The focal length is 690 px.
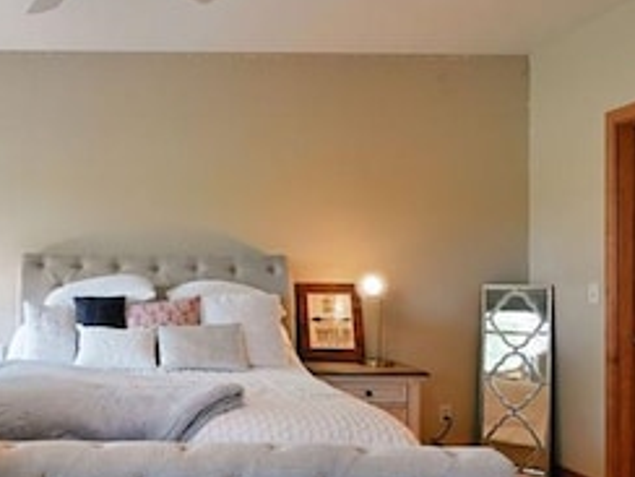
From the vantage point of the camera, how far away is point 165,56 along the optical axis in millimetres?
4486

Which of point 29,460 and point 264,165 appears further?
point 264,165

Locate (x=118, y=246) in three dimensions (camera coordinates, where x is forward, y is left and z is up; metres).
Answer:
(4.33, 1.29, -0.05)

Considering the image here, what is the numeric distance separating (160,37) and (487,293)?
104 inches

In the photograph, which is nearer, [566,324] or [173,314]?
[173,314]

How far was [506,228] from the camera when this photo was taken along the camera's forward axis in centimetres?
508

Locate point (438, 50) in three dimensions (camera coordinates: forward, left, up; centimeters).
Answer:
(492, -69, 119)

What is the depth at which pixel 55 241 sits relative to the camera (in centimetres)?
423

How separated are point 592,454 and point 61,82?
3864mm

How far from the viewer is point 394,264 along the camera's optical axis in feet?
15.9

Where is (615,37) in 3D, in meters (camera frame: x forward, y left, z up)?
(4.40, -1.50, 1.06)

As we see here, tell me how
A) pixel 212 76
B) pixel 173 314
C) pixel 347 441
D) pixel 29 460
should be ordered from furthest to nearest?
1. pixel 212 76
2. pixel 173 314
3. pixel 347 441
4. pixel 29 460

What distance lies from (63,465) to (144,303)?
2.28 metres

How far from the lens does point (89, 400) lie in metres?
1.98

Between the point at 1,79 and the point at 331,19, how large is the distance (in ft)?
6.80

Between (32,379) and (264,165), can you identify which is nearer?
(32,379)

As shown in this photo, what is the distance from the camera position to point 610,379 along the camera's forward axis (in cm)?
433

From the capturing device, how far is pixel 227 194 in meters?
4.57

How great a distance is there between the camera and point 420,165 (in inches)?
194

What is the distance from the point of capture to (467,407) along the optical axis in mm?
4925

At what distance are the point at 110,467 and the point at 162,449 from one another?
15cm

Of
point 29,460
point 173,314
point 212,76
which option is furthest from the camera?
point 212,76

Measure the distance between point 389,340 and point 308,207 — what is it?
1.02 metres
